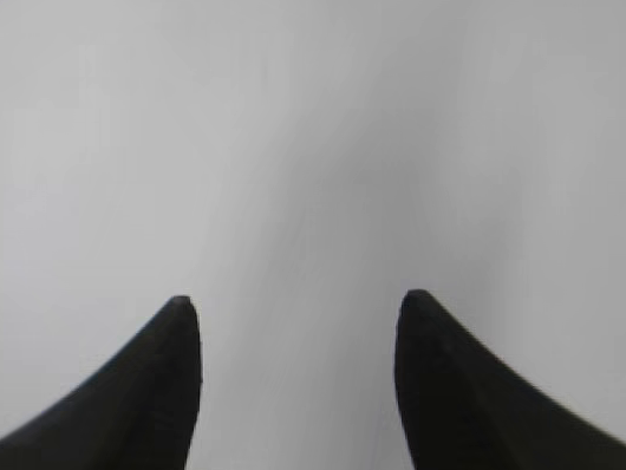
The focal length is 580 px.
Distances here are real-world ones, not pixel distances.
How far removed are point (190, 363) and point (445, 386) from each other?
46 millimetres

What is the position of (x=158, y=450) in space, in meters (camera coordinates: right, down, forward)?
(-0.023, 0.033, 0.089)

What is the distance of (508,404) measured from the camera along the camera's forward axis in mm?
80

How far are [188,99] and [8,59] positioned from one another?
0.08m

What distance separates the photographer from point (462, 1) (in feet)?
0.97

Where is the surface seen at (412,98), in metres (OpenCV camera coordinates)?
(0.051, -0.070, 0.297)

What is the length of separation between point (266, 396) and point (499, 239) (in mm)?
152

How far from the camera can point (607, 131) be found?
32.3 centimetres

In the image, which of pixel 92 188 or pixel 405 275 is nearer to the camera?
pixel 92 188

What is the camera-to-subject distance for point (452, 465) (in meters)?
0.09

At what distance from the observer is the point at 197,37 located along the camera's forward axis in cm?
27.1

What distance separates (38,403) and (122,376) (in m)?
0.23

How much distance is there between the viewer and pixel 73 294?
0.913 feet

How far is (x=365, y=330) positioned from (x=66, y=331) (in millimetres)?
150

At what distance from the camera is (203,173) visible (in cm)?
28.1

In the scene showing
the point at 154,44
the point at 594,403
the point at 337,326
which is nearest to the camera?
the point at 154,44

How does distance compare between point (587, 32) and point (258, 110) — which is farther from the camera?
point (587, 32)

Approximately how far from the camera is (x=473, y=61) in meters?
0.30

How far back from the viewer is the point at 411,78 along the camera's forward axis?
0.29m

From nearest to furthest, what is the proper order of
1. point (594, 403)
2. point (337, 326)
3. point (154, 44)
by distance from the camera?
point (154, 44), point (337, 326), point (594, 403)

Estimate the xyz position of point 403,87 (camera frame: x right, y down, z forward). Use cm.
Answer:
(4.6, -7.5, 29.5)

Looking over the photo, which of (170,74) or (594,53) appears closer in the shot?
(170,74)

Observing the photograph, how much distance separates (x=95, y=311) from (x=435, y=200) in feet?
0.59
